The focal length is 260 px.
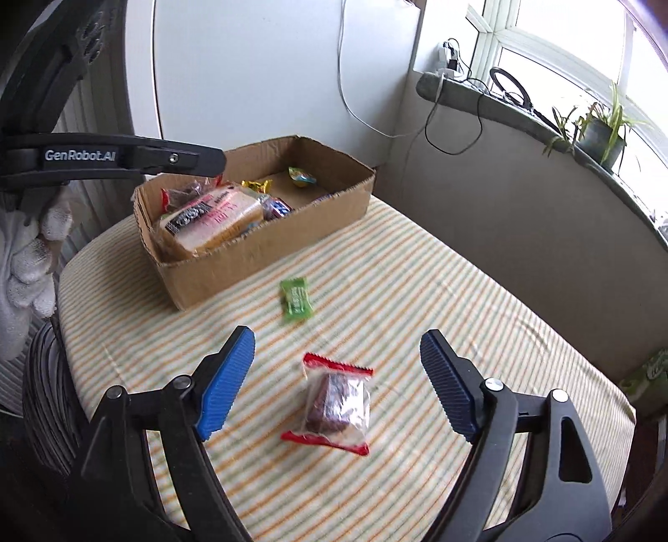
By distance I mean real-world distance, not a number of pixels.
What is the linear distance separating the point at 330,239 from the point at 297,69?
32.4 cm

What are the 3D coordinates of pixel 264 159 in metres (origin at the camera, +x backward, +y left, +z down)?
(-0.349, 0.104, -0.154)

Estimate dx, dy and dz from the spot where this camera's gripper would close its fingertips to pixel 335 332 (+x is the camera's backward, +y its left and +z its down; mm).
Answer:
(-87, 1, 23)

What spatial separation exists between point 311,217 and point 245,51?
0.969ft

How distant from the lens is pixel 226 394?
78 millimetres

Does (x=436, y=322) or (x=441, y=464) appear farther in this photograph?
(x=436, y=322)

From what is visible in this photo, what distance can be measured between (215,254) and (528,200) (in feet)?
2.14

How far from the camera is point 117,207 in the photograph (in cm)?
36.2

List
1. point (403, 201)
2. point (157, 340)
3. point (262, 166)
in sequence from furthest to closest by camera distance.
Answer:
1. point (403, 201)
2. point (262, 166)
3. point (157, 340)

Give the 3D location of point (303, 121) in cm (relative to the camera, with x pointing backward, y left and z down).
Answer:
(-44.6, 6.3, -27.7)

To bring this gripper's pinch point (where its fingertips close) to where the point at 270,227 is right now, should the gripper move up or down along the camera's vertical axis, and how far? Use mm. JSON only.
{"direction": "up", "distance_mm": 66}

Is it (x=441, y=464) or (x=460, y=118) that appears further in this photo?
(x=460, y=118)

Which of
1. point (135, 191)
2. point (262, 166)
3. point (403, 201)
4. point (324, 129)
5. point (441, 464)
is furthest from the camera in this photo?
point (403, 201)

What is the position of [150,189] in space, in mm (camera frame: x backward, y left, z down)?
(-246, 227, -91)

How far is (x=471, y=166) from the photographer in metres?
0.56

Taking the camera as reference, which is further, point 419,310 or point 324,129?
point 324,129

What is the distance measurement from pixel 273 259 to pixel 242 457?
184 millimetres

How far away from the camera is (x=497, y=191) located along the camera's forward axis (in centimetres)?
53.4

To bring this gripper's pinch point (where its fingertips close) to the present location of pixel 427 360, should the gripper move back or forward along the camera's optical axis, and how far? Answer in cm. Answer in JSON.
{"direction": "back", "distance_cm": 2.5}

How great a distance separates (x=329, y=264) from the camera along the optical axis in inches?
10.57

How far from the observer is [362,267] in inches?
10.70

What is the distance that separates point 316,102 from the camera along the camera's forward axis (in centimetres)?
43.4

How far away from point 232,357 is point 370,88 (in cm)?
62.0

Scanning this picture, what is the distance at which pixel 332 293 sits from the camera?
0.24 metres

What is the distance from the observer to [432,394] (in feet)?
0.60

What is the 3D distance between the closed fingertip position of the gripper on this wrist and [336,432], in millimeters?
67

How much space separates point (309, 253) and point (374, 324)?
4.08 inches
